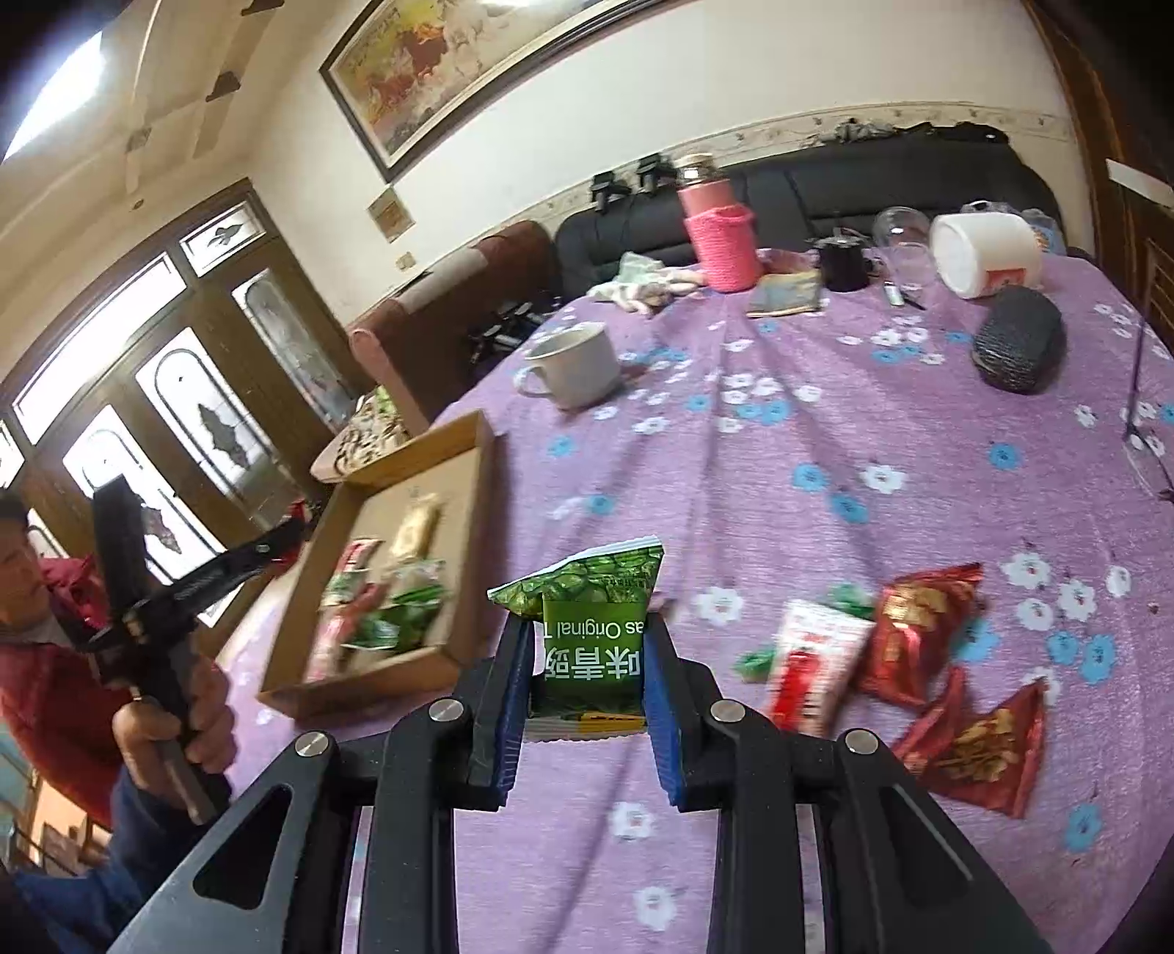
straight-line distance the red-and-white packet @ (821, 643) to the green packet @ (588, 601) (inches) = 4
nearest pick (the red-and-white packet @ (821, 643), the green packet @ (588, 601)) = green packet
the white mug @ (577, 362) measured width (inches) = 4
